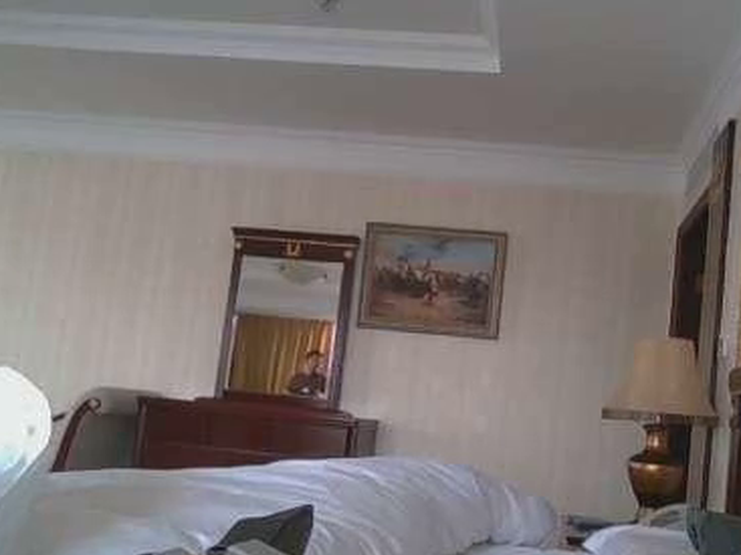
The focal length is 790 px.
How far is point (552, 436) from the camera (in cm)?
416.2
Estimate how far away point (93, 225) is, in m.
4.526
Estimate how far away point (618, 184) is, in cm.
427.5
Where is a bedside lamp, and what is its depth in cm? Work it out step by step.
Position in the image: (663, 394)
Opposite edges: (637, 343), (681, 490)
Apparent span = sqrt((681 - 637)^2 + (490 - 343)^2) = 153 px
Real span: about 55.6 cm
Depth = focal length * real span / apparent span = 790 * 55.6 / 153 = 287.1 cm
